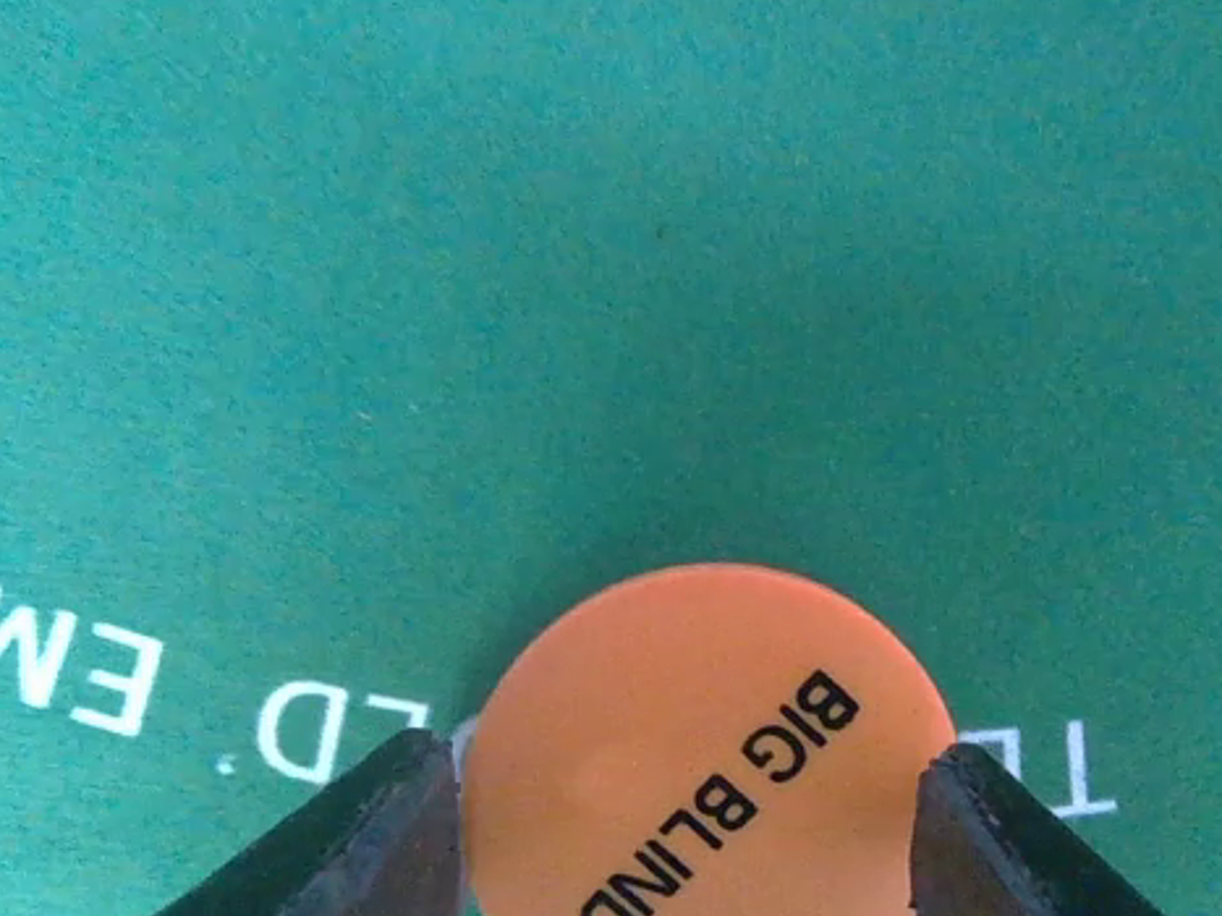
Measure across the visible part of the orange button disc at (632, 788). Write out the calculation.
Physical span ≈ 4.3 cm
Endpoints: (465, 753), (908, 847)
Apparent span = √((908 − 465)² + (847 − 753)²) = 453 px
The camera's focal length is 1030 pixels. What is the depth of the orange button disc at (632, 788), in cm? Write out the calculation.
Distance from the camera = focal length × physical span ÷ apparent span = 1030 × 4.3 ÷ 453 = 9.8 cm
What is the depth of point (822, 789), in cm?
9.6
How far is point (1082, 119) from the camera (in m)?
0.097
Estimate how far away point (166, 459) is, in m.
0.097
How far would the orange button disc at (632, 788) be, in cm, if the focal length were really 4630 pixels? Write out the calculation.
Distance from the camera = focal length × physical span ÷ apparent span = 4630 × 4.3 ÷ 453 = 43.9 cm
